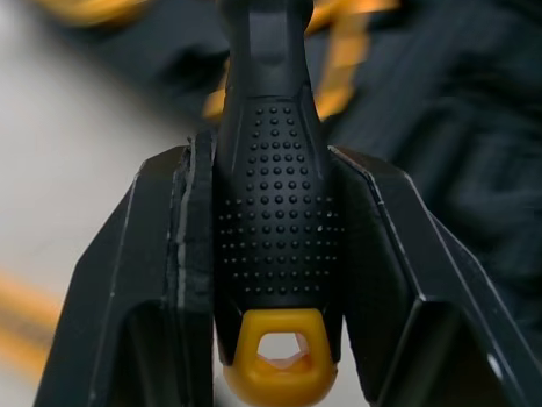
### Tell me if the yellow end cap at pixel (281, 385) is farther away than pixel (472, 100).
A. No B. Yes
A. No

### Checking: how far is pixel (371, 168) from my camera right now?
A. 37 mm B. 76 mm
B. 76 mm

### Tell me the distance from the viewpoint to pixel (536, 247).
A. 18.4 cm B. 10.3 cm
A. 18.4 cm

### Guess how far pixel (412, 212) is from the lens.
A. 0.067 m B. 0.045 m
A. 0.067 m

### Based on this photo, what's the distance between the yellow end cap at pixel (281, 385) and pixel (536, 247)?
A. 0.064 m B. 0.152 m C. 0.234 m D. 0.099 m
B. 0.152 m

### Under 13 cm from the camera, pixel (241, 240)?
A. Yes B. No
A. Yes

